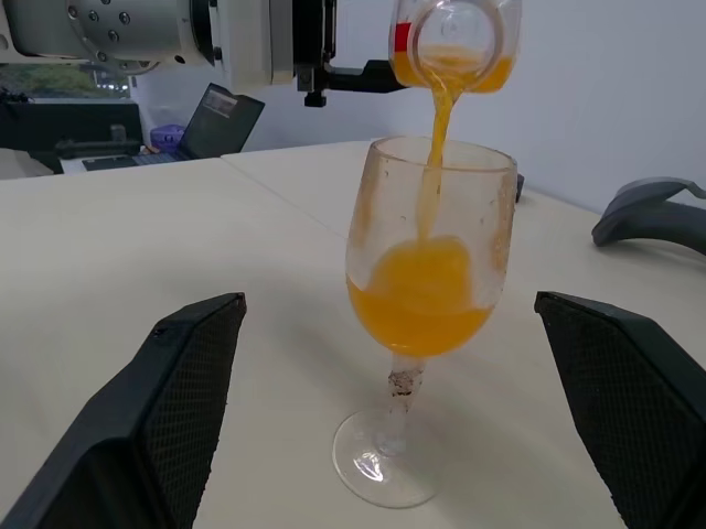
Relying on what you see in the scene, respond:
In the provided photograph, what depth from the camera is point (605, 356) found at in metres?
0.077

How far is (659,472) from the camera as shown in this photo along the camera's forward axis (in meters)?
0.063

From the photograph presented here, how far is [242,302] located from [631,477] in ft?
0.267

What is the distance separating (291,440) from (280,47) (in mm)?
212

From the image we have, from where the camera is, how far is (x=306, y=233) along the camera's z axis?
515mm

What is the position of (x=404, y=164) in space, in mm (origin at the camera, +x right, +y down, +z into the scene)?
(21, -36, 158)

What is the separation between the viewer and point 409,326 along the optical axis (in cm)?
17.8

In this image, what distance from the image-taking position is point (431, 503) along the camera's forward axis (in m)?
0.232

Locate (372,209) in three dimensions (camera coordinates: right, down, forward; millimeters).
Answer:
(11, -22, 173)

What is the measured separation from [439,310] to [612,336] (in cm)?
9.8

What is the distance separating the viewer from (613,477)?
73 millimetres

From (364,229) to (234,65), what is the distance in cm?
9.5

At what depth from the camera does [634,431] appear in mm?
68

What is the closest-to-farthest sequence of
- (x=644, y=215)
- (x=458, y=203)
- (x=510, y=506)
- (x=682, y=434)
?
1. (x=682, y=434)
2. (x=458, y=203)
3. (x=510, y=506)
4. (x=644, y=215)

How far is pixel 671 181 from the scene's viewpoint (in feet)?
1.590

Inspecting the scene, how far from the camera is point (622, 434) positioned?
0.071m

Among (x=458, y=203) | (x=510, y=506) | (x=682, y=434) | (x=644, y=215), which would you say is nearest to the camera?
(x=682, y=434)

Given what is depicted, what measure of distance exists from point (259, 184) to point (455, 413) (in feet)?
1.557

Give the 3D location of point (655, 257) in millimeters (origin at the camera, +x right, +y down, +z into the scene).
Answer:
(390, -9, 541)

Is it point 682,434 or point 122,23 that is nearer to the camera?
point 682,434

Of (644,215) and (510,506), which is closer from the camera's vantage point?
(510,506)

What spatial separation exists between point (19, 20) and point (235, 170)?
1.527 ft

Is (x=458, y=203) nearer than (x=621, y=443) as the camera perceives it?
No
